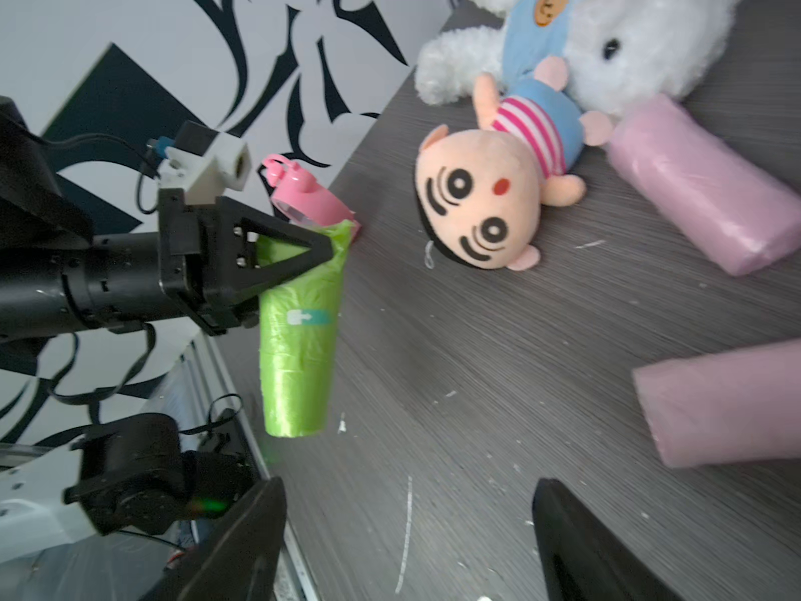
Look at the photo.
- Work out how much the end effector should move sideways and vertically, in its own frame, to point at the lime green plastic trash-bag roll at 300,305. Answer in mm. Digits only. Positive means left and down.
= (86, 25)
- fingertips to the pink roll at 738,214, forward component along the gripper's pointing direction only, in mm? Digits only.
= 148
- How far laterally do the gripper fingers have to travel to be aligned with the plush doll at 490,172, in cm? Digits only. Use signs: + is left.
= -5.7
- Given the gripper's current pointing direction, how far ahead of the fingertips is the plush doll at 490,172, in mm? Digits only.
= 219
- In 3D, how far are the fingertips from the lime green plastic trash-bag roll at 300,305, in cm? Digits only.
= 18.2
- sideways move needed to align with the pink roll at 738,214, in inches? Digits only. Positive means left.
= -7.8
